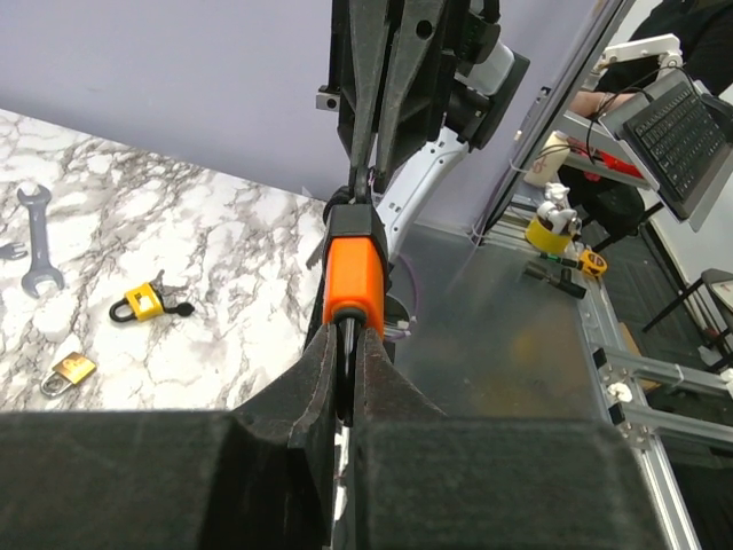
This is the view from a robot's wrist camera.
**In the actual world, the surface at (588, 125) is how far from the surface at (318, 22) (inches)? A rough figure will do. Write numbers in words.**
Eighteen inches

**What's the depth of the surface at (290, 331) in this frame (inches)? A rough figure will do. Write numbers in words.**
Twenty-seven inches

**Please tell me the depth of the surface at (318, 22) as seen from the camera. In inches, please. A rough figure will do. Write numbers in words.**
Twenty-eight inches

